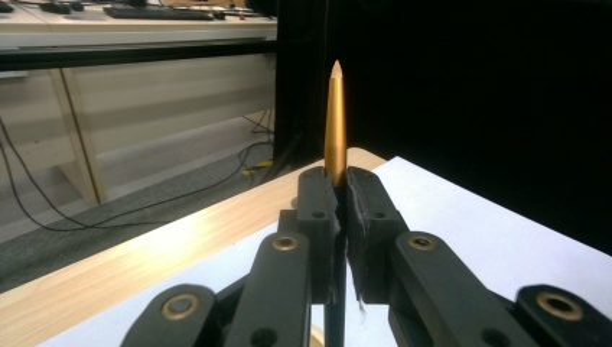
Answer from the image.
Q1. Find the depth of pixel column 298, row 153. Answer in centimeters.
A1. 161.7 centimeters

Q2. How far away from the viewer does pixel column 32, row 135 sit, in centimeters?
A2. 106.7 centimeters

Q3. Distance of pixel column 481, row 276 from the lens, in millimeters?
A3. 391 millimeters

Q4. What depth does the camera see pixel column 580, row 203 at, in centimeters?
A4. 80.9 centimeters

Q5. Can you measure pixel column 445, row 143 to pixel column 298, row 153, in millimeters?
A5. 766 millimeters

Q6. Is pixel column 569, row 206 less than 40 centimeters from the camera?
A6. nope

